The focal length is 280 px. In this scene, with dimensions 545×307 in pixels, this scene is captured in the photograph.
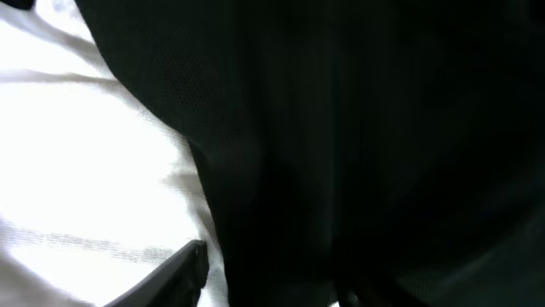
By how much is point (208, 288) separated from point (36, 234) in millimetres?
58

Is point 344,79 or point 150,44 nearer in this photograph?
point 150,44

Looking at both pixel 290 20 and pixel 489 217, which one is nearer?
pixel 290 20

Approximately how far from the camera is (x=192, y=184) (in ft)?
0.309

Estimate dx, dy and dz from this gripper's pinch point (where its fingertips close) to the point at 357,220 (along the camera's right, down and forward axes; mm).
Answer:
(32, -10, 6)

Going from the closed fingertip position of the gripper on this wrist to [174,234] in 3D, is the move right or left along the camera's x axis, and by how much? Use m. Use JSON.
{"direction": "left", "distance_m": 0.033}

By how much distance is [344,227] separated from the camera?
0.100 m

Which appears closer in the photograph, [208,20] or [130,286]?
[208,20]

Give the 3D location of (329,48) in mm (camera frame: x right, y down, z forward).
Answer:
(18, -32, 84)

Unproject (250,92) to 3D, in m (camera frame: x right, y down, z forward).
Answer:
(-0.005, -0.017, 0.078)

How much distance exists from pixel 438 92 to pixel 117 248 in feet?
0.407

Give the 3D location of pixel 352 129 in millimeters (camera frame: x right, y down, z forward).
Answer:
(28, -8, 94)

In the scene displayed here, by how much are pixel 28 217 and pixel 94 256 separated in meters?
0.023

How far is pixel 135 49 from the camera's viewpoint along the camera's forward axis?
0.224ft

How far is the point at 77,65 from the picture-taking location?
0.081 m

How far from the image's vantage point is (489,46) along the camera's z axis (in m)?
0.098

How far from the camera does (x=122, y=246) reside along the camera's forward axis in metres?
0.093

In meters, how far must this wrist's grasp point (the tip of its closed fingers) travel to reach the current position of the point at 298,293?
0.019

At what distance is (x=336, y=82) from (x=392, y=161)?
0.119 ft

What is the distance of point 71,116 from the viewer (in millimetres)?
83

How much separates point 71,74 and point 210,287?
8.4cm

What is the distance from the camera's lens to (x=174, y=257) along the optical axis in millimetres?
76

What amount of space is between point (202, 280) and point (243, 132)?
0.052 m

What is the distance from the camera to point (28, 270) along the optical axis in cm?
8.7
